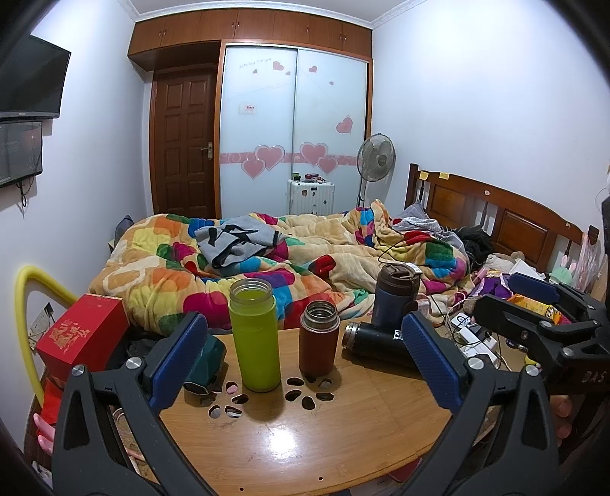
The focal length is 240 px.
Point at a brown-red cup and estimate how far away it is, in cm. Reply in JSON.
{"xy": [319, 338], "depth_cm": 32.2}
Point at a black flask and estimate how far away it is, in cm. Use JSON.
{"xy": [376, 340], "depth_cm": 37.4}
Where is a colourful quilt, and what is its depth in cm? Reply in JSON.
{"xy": [305, 260], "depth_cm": 91.1}
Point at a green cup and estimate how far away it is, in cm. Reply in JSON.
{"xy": [254, 336], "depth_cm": 27.7}
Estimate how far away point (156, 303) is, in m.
0.536
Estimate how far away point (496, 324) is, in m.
0.155
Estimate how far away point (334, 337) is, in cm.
33.4
